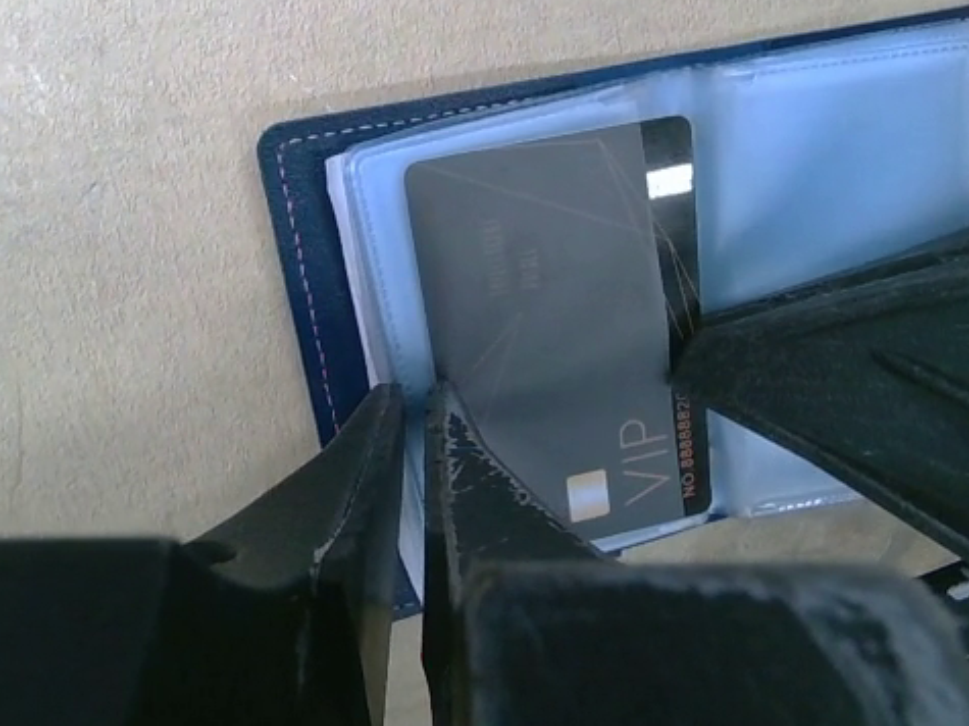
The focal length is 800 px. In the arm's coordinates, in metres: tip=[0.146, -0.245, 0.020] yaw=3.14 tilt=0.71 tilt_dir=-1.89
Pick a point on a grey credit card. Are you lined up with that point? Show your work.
Grey credit card: at (555, 241)
Where the gripper would land if lowered vertically: (404, 385)
Error right in the image: about 0.026 m
Error up in the image: about 0.030 m
Image right, in the arm's axes = (cos(yaw), sin(yaw)) = (cos(3.14), sin(3.14)) = (-1.000, 0.002)
Image up, in the arm's axes = (-sin(yaw), cos(yaw)) = (-0.002, -1.000)
Move = error right * image right + error up * image up = 0.026 * (-1.000, 0.002) + 0.030 * (-0.002, -1.000) = (-0.026, -0.030) m
Goal = tip + move = (0.146, -0.245) + (-0.026, -0.030) = (0.120, -0.275) m
Distance to move = sqrt((-0.026)^2 + (-0.030)^2) = 0.040 m
Lined up (within 0.02 m)? 0.040 >= 0.02, so no
